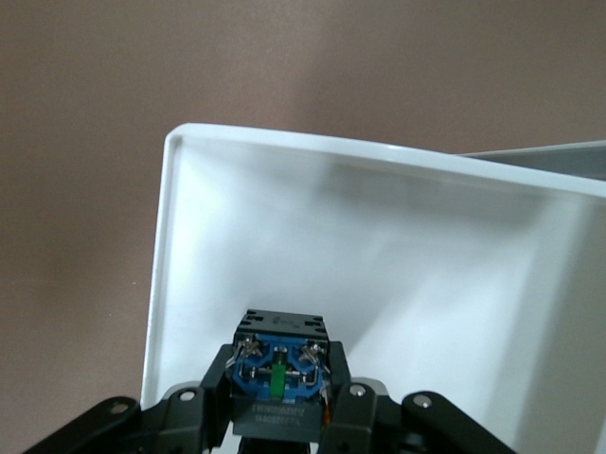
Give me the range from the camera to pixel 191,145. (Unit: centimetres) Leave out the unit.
15.5
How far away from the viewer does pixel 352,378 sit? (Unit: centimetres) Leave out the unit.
12.9
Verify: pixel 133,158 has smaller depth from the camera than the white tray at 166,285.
no
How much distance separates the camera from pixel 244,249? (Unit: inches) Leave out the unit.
6.5
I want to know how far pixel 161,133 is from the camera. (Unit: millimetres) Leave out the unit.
298
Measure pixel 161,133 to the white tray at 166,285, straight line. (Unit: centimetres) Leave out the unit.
17.7
